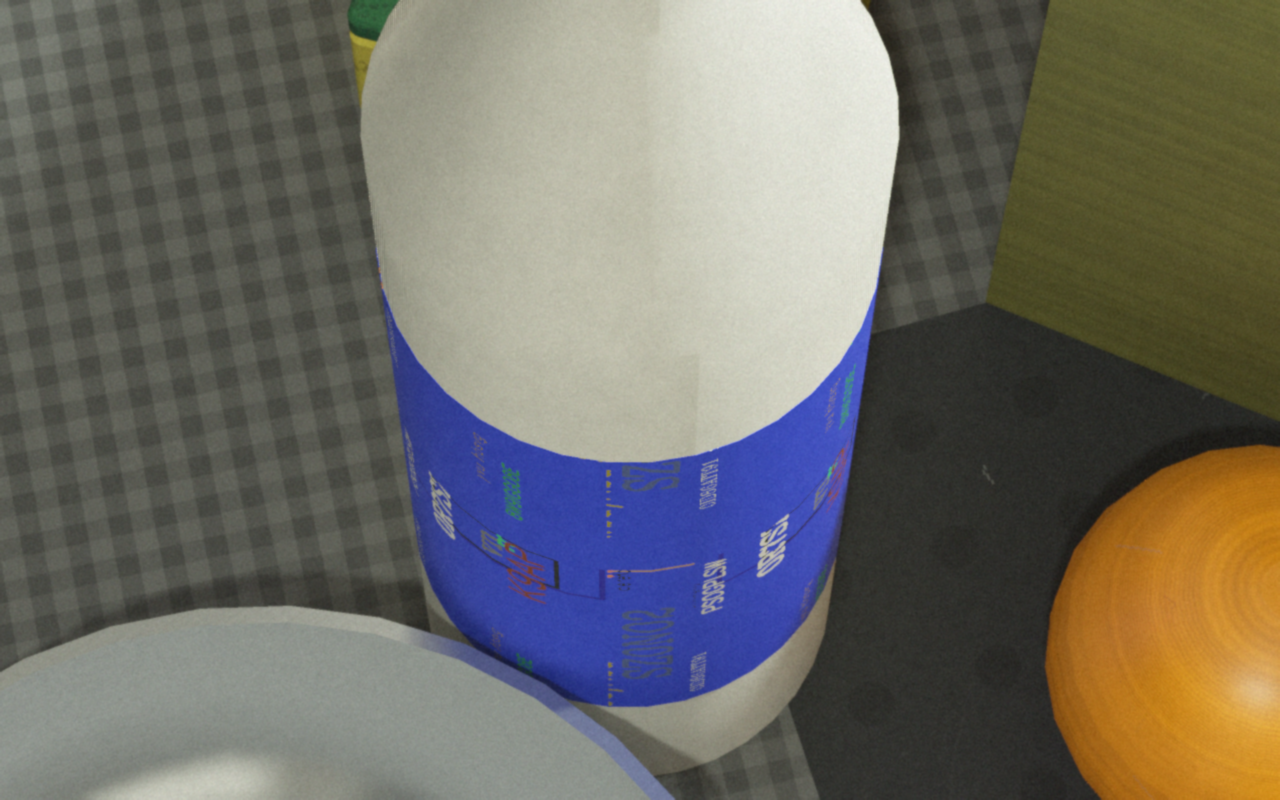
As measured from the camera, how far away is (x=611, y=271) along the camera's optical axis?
1.598ft

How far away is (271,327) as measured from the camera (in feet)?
2.31

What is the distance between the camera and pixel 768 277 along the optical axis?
0.49 meters

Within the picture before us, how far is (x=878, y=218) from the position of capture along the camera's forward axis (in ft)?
1.67

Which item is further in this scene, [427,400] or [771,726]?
[771,726]

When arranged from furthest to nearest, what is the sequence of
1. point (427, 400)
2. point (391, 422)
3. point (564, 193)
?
point (391, 422)
point (427, 400)
point (564, 193)

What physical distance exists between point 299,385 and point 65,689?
97 mm

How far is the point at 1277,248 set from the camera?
0.64m

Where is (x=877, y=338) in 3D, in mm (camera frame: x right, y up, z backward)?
(46, 12, -704)

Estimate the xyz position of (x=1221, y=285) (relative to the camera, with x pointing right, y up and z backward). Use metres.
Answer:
(0.106, 0.021, -0.660)

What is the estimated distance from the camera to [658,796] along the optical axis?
0.61 m

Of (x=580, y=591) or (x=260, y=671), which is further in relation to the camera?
(x=260, y=671)

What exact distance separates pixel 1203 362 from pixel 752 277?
217 mm

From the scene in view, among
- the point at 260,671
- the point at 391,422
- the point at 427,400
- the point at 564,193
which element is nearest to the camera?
the point at 564,193

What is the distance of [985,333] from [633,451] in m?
0.19

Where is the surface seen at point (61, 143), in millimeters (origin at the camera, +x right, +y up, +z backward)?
(-115, 51, -721)

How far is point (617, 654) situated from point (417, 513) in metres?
0.04

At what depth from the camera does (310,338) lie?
2.310 feet

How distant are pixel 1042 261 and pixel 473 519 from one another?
0.506 feet

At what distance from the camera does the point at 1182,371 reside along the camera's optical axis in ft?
2.29

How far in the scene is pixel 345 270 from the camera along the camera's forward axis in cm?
71.0

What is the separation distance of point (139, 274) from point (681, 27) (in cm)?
27.0

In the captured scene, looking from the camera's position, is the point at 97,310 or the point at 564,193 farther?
the point at 97,310
